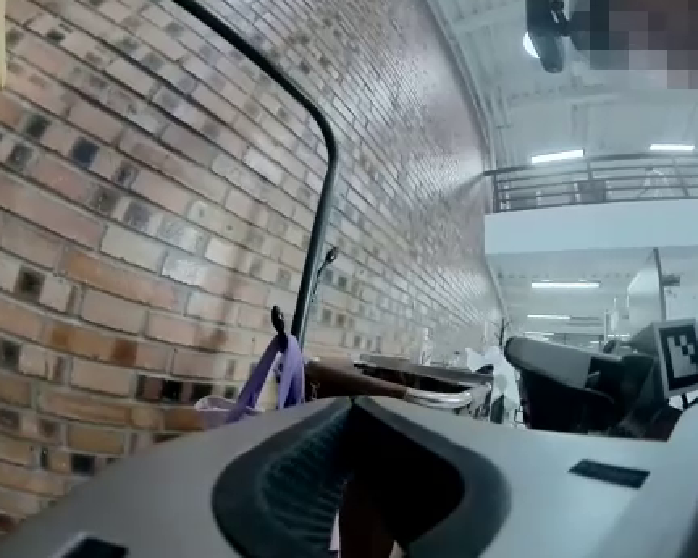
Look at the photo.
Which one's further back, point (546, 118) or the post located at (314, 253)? point (546, 118)
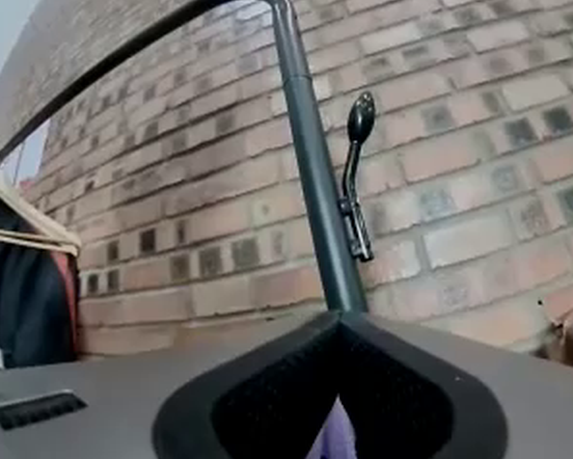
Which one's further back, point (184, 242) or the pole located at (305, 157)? point (184, 242)
